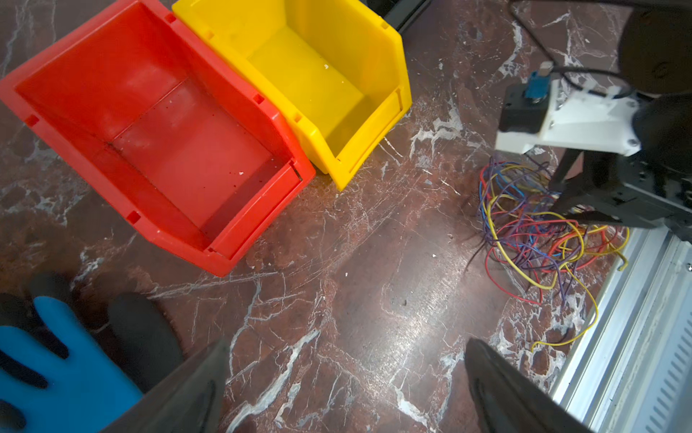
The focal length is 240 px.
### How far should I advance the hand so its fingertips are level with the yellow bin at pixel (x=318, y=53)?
~268 millimeters

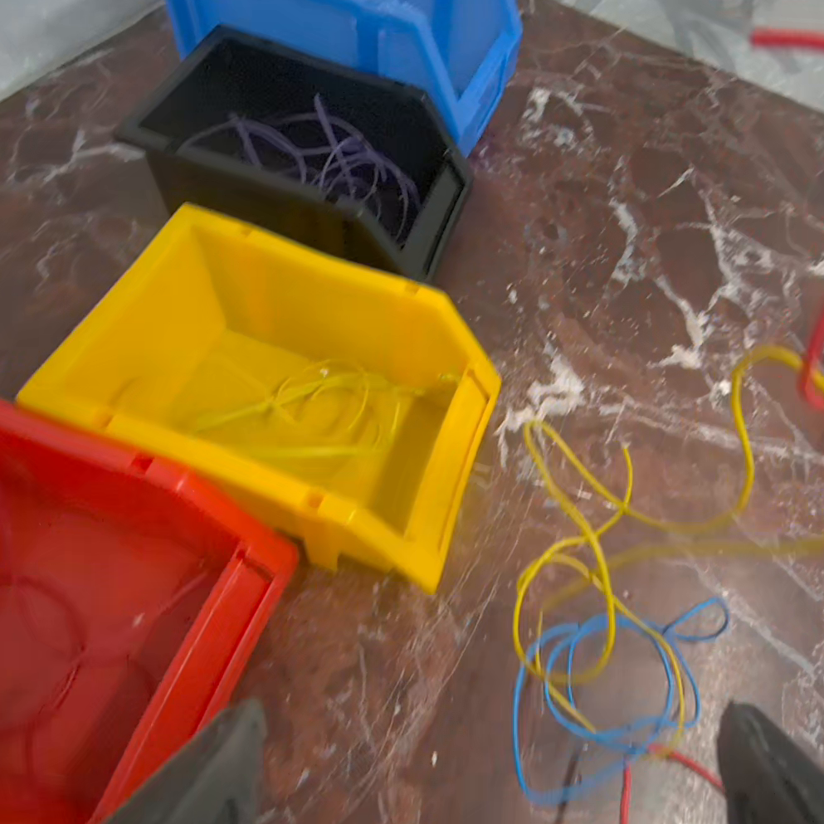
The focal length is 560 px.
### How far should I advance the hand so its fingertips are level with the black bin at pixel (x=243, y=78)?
~369 millimeters

